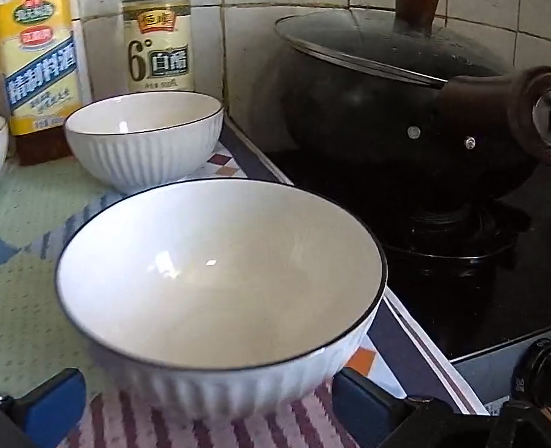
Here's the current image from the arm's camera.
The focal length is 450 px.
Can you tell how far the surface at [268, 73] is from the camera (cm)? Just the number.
51.0

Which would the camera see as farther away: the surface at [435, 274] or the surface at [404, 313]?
surface at [435, 274]

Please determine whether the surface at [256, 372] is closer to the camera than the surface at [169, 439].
yes

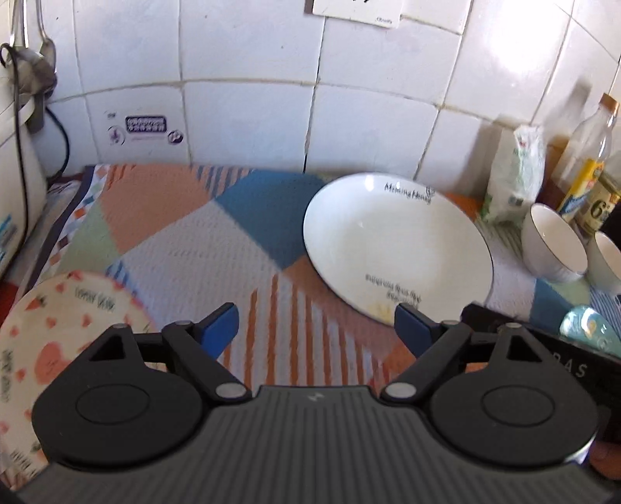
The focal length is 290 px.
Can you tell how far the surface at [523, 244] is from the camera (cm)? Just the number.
30.3

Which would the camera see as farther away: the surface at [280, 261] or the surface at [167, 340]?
surface at [280, 261]

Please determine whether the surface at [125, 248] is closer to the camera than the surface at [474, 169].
yes

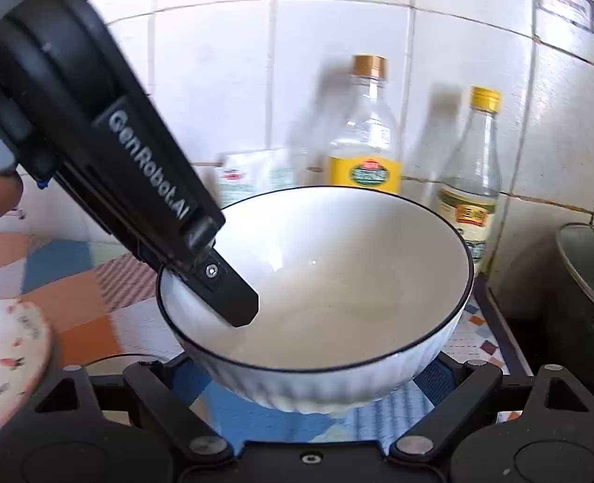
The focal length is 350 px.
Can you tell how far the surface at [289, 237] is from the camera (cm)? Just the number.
16.7

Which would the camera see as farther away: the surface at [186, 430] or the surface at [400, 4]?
surface at [400, 4]

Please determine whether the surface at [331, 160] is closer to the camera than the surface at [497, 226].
yes

